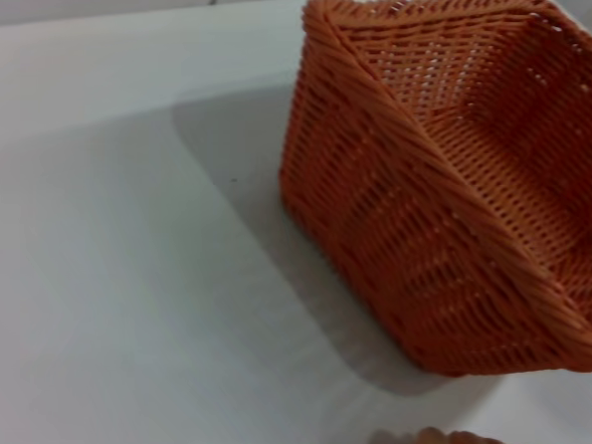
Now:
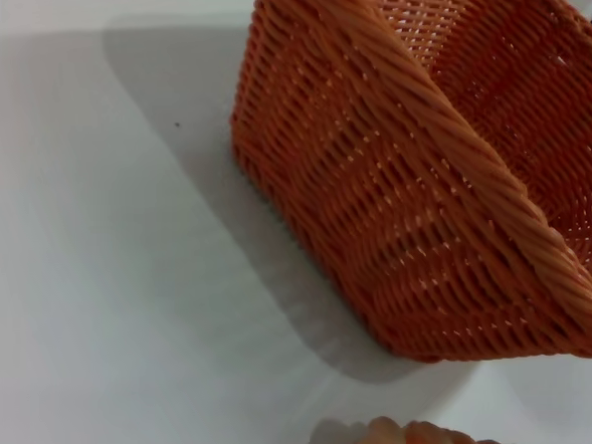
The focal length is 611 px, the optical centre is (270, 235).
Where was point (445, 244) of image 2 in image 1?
[458, 280]
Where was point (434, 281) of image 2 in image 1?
[451, 310]
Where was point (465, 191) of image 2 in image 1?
[471, 239]
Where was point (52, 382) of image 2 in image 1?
[149, 397]
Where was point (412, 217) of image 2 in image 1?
[430, 258]
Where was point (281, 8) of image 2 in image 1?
[317, 92]
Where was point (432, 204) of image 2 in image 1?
[445, 248]
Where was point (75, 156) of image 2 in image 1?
[155, 214]
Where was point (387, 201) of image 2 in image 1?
[410, 244]
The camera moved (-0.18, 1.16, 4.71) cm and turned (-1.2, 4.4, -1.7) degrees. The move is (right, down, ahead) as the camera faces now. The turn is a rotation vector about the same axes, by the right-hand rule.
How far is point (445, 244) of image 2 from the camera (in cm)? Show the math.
Match in image 1: (458, 280)
Lens distortion: small
Corrected for the turn = (458, 280) rotated by (1.2, -4.4, 1.7) degrees = (406, 271)
Disparity in x = 406 - 445 = -39 px
Pixels from centre = 406 - 270 = 136 px
Depth = (focal length * move right - pixels from centre * move ahead) / disparity = (611 * (-0.18) - 136 * 4.71) / (-39) = (-109.98 - 640.56) / (-39) = -750.54 / (-39) = 19.2 cm
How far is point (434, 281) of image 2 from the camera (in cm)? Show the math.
Match in image 1: (451, 310)
Lens distortion: small
Corrected for the turn = (451, 310) rotated by (1.2, -4.4, 1.7) degrees = (399, 300)
Disparity in x = 399 - 434 = -35 px
Pixels from centre = 399 - 270 = 129 px
Depth = (focal length * move right - pixels from centre * move ahead) / disparity = (611 * (-0.18) - 129 * 4.71) / (-35) = (-109.98 - 607.59) / (-35) = -717.57 / (-35) = 20.5 cm
